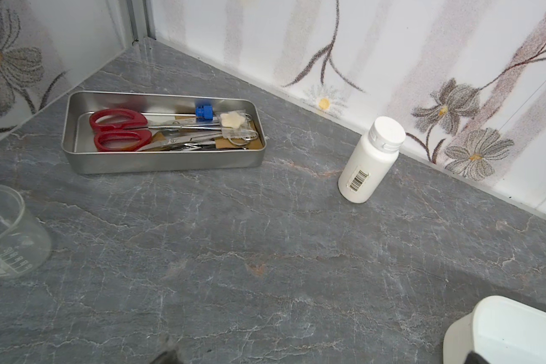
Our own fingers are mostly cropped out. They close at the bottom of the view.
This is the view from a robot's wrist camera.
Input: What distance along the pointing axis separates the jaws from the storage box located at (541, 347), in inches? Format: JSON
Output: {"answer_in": 6.7}
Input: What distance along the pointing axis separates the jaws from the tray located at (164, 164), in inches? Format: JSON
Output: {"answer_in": 9.2}
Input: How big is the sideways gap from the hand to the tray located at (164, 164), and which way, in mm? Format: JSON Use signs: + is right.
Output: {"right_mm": -167}
